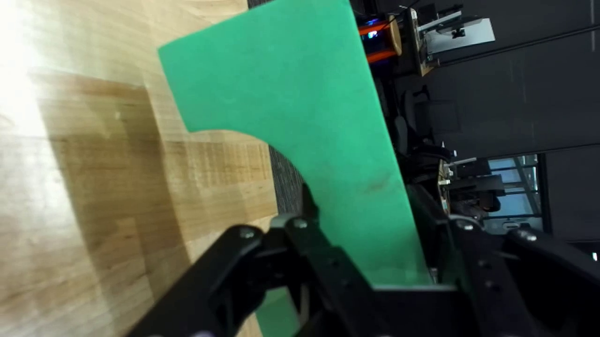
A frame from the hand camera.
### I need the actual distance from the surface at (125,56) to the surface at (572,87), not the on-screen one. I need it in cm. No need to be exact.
501cm

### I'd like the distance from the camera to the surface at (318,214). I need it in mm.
140mm

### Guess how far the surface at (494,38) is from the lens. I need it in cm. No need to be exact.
382cm

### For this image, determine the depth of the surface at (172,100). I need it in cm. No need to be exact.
18cm

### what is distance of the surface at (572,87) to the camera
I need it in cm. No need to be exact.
393cm

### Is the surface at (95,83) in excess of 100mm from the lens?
Yes

